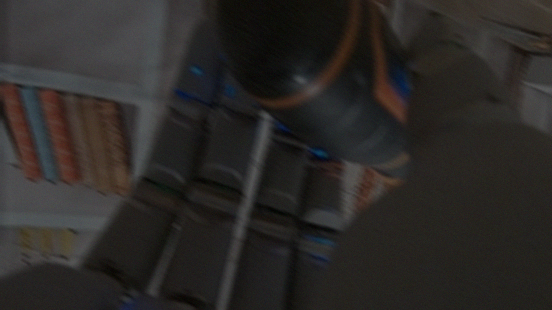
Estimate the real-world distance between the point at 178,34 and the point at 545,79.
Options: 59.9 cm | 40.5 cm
59.9 cm
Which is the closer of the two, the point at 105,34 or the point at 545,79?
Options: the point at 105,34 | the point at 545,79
the point at 105,34
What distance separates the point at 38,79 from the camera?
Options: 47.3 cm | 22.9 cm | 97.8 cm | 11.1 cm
47.3 cm
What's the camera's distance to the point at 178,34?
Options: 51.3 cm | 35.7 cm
51.3 cm
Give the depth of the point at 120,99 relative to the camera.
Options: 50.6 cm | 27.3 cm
50.6 cm
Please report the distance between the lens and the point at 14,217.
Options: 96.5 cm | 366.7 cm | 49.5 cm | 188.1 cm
49.5 cm
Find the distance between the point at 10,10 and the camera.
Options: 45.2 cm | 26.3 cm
45.2 cm
